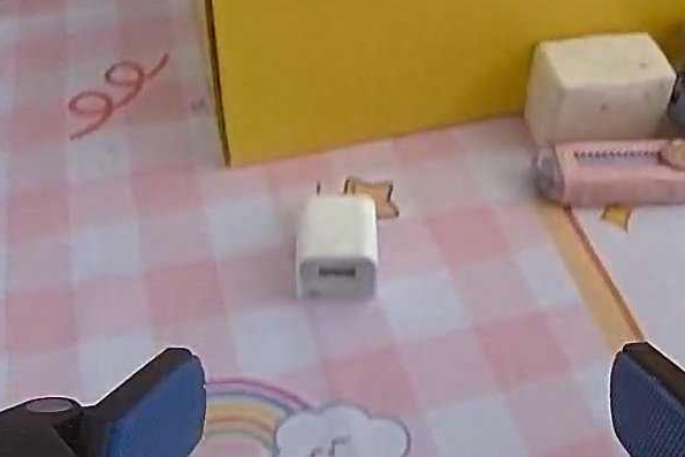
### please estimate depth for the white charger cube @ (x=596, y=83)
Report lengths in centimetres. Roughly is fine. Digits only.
33

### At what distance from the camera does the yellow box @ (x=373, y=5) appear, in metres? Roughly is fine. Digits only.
0.30

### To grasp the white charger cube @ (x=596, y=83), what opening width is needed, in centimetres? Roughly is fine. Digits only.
4

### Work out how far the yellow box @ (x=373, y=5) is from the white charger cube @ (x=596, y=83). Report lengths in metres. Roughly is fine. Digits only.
0.09

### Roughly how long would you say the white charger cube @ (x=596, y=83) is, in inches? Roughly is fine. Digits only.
2

